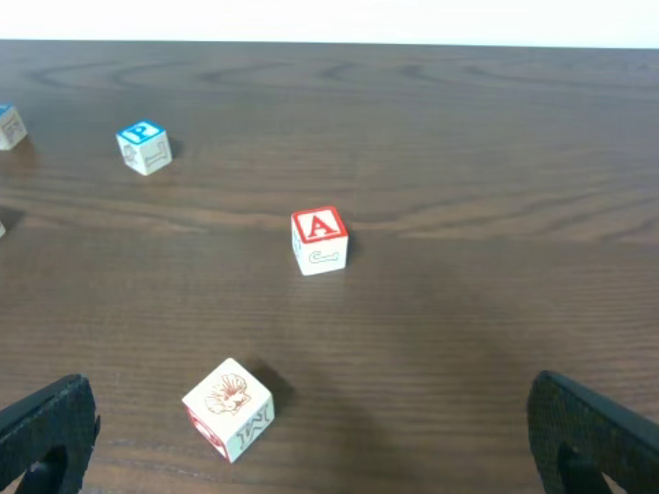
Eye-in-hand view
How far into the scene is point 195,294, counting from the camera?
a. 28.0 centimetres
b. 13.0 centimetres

a.

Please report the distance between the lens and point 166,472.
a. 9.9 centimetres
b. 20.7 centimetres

b.

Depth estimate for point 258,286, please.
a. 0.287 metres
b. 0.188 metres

a.

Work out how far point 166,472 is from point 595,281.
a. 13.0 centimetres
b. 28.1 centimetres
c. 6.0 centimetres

b.

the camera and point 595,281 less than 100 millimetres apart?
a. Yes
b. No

b.

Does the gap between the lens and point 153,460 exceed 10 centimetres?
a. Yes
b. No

a.

